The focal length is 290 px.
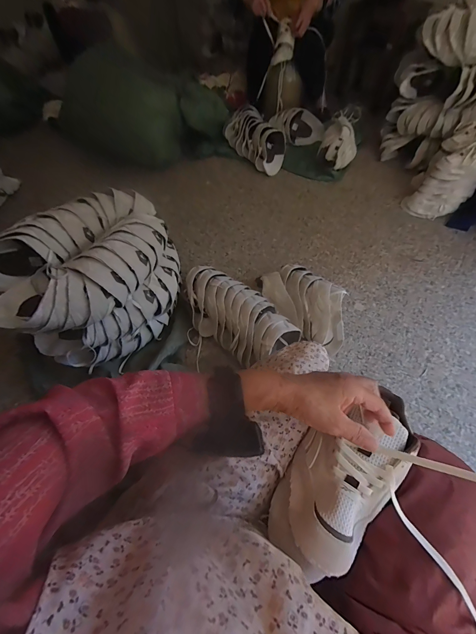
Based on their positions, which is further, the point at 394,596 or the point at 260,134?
the point at 260,134

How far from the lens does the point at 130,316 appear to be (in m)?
0.807

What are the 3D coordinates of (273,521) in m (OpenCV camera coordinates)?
(0.044, 0.252, 0.353)

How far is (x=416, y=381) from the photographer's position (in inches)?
33.73

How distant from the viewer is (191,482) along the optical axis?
36.1 centimetres

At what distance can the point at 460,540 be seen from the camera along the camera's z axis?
320 mm

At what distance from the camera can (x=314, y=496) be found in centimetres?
34.5

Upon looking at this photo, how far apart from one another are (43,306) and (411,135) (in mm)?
1738

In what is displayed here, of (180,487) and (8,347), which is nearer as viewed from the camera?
(180,487)

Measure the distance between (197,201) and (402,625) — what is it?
1461mm

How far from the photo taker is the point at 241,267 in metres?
1.141

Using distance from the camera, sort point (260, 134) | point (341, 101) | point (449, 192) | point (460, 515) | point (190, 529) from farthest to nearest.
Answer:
point (341, 101)
point (260, 134)
point (449, 192)
point (460, 515)
point (190, 529)

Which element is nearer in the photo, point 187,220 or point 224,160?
point 187,220

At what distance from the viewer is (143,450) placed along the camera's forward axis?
0.317m

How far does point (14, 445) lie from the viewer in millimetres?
231

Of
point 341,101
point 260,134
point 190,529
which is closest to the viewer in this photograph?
point 190,529

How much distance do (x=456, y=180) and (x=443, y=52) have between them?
548 millimetres

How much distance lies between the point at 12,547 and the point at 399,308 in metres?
1.094

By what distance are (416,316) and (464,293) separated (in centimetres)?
21.7

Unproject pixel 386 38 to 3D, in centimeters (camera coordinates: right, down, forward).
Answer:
(84.7, -159.0, 164.4)

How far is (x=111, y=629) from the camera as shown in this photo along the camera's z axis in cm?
18.3

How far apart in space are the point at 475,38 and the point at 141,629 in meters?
1.877

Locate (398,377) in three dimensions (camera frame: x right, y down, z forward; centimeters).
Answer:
(48.4, 18.3, 86.6)
